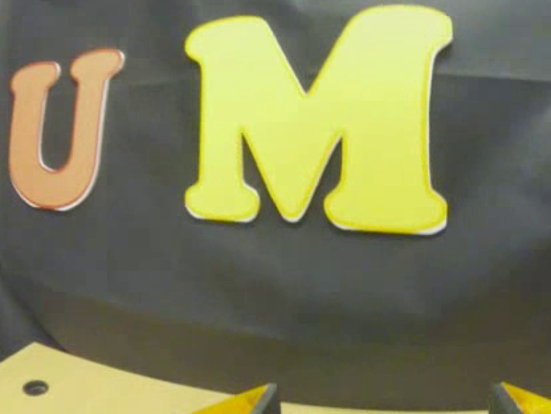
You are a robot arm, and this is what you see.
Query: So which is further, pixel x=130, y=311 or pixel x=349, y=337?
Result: When pixel x=130, y=311 and pixel x=349, y=337 are compared by camera distance, the farther is pixel x=130, y=311.
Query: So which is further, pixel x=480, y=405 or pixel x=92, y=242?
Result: When pixel x=480, y=405 and pixel x=92, y=242 are compared by camera distance, the farther is pixel x=92, y=242.
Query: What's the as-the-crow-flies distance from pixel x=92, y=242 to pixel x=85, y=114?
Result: Pixel x=92, y=242 and pixel x=85, y=114 are 22.8 centimeters apart.
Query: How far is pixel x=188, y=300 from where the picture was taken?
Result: Looking through the camera, pixel x=188, y=300 is about 60.0 centimeters away.
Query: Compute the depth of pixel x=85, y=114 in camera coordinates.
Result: From the look of it, pixel x=85, y=114 is 63.3 centimeters from the camera.
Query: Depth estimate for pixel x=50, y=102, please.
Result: In this image, the depth of pixel x=50, y=102 is roughly 66.3 centimeters.
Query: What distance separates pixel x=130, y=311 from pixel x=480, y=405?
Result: The distance of pixel x=130, y=311 from pixel x=480, y=405 is about 58.1 centimeters.
